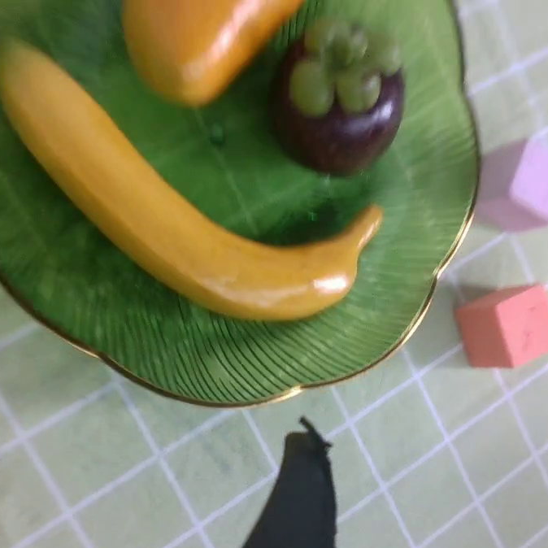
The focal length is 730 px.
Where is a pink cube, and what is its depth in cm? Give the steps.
Position in the image: (505, 322)
Opposite edges: (496, 291), (520, 365)
Apparent size = √((520 - 496)² + (365 - 291)²) = 78 px
Physical size ≈ 4.2 cm
Depth = focal length × physical size / apparent size = 730 × 4.2 / 78 = 39.3 cm
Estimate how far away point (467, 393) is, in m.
0.428
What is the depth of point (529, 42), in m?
0.445
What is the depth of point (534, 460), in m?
0.441
